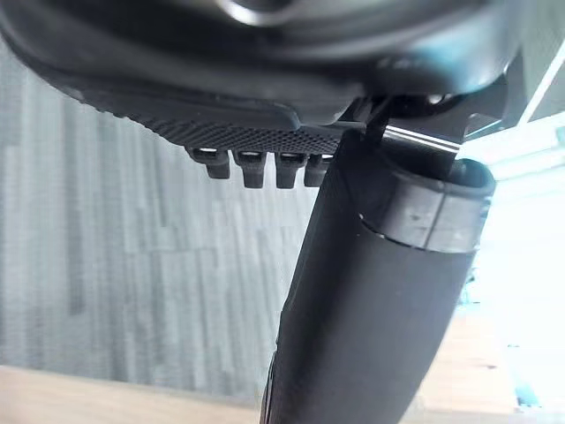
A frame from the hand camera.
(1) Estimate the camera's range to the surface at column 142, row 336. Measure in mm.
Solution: That's 734 mm.
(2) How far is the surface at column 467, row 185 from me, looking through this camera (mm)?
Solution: The depth is 53 mm.
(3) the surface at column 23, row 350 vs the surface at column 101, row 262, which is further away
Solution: That would be the surface at column 101, row 262.
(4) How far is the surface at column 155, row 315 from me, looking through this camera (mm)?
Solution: Its depth is about 778 mm.
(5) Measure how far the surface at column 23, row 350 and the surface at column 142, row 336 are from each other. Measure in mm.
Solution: Close to 252 mm.
